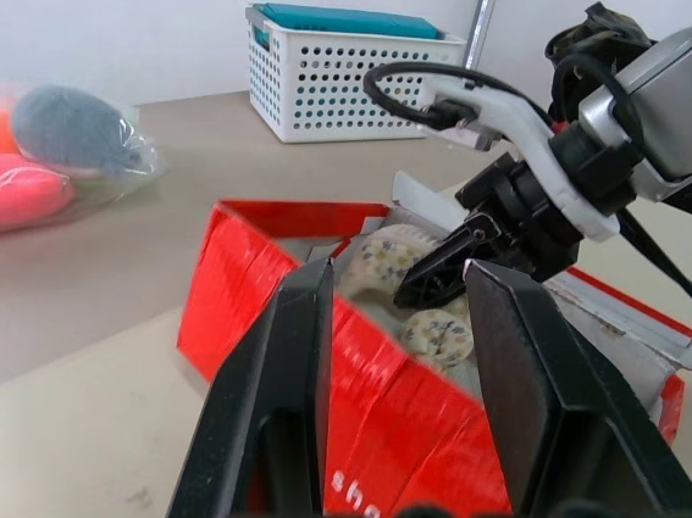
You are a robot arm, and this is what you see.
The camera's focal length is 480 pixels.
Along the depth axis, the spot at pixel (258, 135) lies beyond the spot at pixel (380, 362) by 43 centimeters.
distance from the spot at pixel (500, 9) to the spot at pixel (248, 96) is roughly 55 centimeters
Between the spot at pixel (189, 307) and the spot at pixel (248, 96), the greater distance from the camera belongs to the spot at pixel (248, 96).
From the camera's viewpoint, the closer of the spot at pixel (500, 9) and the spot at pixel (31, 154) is the spot at pixel (31, 154).
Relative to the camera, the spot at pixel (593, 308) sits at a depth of 31 centimeters.
